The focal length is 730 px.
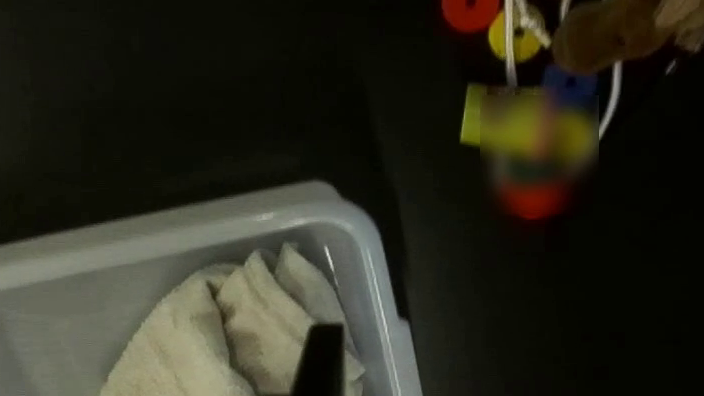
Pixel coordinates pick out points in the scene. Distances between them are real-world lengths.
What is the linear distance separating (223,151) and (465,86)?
0.167m

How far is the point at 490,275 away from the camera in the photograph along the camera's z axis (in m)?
0.553

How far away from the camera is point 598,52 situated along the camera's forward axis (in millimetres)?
451

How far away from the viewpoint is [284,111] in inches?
19.34

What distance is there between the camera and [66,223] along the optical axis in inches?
20.37

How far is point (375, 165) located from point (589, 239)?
0.572ft

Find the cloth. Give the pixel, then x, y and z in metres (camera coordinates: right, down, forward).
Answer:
(182,363), at (-0.110, 0.109, 0.483)

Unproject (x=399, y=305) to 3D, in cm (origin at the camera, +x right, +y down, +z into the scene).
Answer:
(3.7, 8.3, 55.9)

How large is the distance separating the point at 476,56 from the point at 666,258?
0.739 feet

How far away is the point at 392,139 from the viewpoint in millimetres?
502

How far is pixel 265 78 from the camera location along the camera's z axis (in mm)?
481

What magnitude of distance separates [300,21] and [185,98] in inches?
3.52

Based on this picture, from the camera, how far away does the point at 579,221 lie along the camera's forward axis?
1.756 feet

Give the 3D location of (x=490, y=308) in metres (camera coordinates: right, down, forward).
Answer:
(0.109, 0.087, 0.565)

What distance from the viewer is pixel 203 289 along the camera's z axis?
1.595 ft

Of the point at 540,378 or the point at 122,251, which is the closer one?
the point at 122,251

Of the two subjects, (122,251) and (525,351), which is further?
(525,351)
